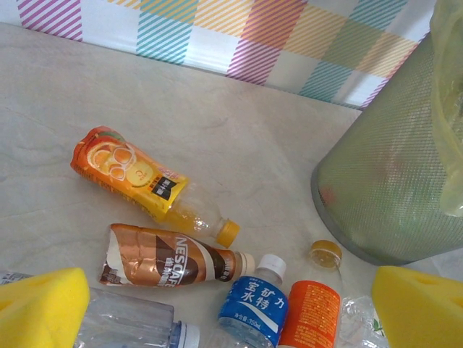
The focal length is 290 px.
What displacement of the orange-labelled bottle at (x=307, y=312), in camera-frame left/right, up/down and forward/back, would make it coincide with the blue-labelled bottle at (x=252, y=307)? No need to be exact. -> left 58 mm, up 15 mm and back 23 mm
Using the orange-labelled bottle at (x=307, y=312) as the anchor, which vertical direction in the image is the orange juice bottle at (x=127, y=170)? Answer up or down. -> up
Ignoring left and right, is the brown Nescafe bottle at (x=170, y=264) up or down from the orange juice bottle at (x=127, y=170) in the picture? -> down
Is the brown Nescafe bottle at (x=170, y=264) over 80 mm wide? (Y/N) -> N
Tell me whether the orange-labelled bottle at (x=307, y=312) is left or right of the orange juice bottle at (x=127, y=170) in the image. -> right
Horizontal direction for moving the brown Nescafe bottle at (x=170, y=264) to the orange-labelled bottle at (x=307, y=312)? (left/right) -> right
